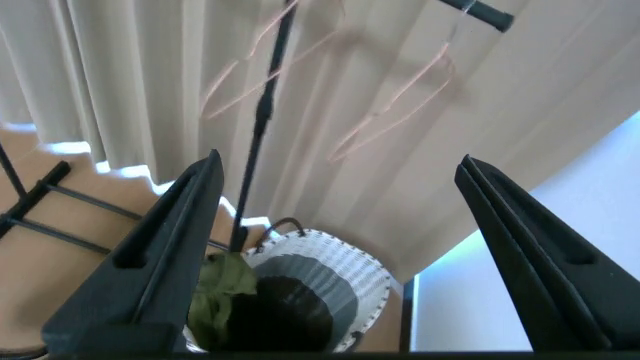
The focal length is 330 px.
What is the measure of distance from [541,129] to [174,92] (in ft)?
3.28

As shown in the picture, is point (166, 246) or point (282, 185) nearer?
point (166, 246)

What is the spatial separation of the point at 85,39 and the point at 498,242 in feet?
3.43

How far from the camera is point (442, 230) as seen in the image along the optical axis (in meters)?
1.12

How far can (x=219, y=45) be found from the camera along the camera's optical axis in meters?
0.82

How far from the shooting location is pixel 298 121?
966 mm

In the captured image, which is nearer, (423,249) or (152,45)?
(152,45)

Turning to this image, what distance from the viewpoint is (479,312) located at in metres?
0.89

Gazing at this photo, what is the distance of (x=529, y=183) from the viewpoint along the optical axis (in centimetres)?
86.5

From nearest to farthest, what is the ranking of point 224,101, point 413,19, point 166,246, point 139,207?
point 166,246 < point 413,19 < point 224,101 < point 139,207

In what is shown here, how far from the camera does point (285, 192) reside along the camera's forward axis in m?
1.24

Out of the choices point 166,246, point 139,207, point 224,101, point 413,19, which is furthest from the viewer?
point 139,207

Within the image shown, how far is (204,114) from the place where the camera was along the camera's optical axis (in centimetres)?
99.9

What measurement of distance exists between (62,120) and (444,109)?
1222 millimetres

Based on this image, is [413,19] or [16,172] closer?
[413,19]

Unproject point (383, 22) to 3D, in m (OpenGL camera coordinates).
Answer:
(0.143, 0.354, -0.730)

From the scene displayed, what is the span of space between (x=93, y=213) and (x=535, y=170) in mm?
1394

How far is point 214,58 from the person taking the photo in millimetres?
848

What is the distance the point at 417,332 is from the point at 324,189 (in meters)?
0.60

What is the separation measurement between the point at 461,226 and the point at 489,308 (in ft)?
0.84

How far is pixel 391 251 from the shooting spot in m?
1.36

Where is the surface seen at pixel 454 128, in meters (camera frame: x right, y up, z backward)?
(0.373, 0.143, -0.902)

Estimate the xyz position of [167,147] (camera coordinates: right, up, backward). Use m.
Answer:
(-0.524, 0.112, -1.117)
